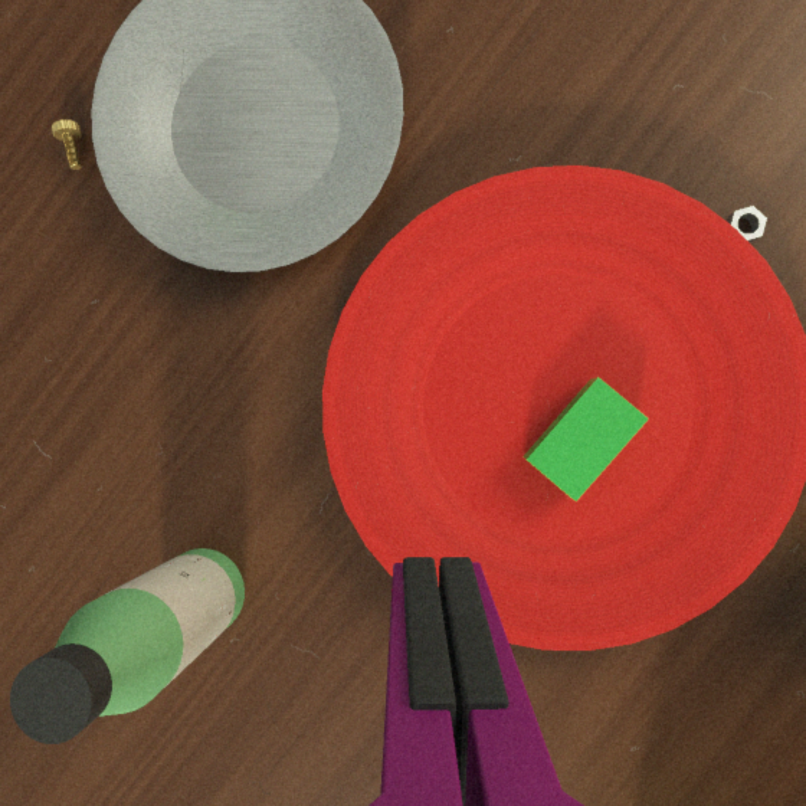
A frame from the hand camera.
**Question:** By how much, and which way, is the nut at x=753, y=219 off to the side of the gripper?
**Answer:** right: 17.9cm

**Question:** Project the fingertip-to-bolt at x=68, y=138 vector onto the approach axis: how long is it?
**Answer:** 26.2cm

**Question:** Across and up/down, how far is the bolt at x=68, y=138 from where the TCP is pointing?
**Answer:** left: 18.7cm, then up: 13.0cm

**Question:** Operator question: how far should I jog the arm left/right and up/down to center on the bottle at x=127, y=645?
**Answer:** left: 11.1cm, then down: 7.7cm

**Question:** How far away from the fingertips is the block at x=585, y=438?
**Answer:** 19.8cm

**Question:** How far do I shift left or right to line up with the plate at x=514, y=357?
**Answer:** right: 5.8cm

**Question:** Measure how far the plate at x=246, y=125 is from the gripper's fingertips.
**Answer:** 30.4cm

